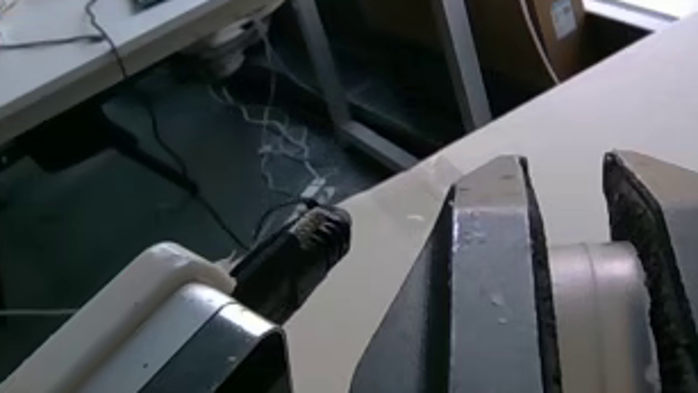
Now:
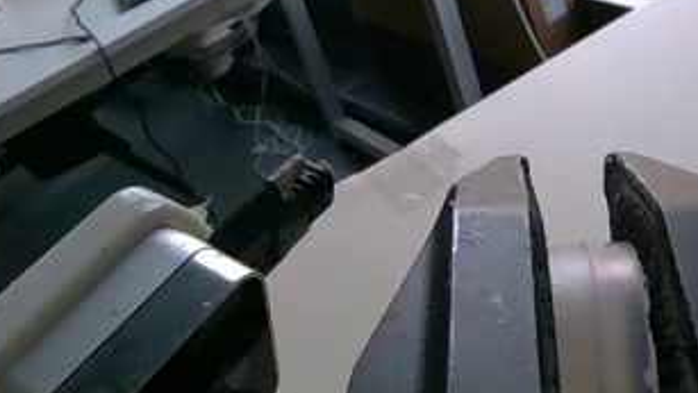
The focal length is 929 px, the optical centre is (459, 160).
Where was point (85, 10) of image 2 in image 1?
[99, 9]
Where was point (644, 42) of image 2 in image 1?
[656, 69]
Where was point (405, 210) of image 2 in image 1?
[411, 230]
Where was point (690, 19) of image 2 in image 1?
[697, 49]
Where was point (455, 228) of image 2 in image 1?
on the gripper
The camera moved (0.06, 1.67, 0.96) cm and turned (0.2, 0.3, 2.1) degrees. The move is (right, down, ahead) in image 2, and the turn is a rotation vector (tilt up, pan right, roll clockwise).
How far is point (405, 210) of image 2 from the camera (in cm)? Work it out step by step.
In image 1: (411, 230)
Lens distortion: small
With the camera's turn undone = (411, 230) rotated by (-0.2, -0.3, -2.1) degrees = (409, 235)
Shift in y = 235 - 210 = 25 px
Pixels from centre = 235 - 160 = 75 px
Depth = (focal length * move down - pixels from centre * move ahead) / shift = (929 * 1.67 - 75 * 0.96) / 25 = (1551.43 - 72) / 25 = 1479.43 / 25 = 59.2 cm
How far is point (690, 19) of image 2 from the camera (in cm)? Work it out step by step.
In image 1: (697, 49)
Lens distortion: small
With the camera's turn undone = (697, 49) rotated by (-0.2, -0.3, -2.1) degrees = (688, 44)
Shift in y = 44 - 19 = 25 px
Pixels from centre = 44 - 160 = -116 px
Depth = (focal length * move down - pixels from centre * move ahead) / shift = (929 * 1.67 - (-116) * 0.96) / 25 = (1551.43 - (-111.36)) / 25 = 1662.79 / 25 = 66.5 cm
